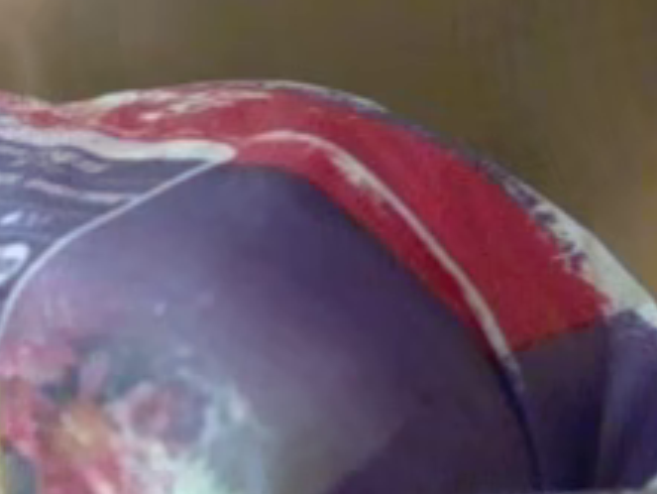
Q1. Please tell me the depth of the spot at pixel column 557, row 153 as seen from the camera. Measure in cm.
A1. 19 cm

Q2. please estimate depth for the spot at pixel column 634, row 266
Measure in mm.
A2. 177 mm

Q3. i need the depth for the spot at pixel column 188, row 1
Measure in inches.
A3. 10 in

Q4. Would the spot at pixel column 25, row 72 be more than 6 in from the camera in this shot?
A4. yes

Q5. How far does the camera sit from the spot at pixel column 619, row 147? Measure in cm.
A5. 18 cm

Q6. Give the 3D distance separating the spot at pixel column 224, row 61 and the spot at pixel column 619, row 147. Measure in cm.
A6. 11 cm

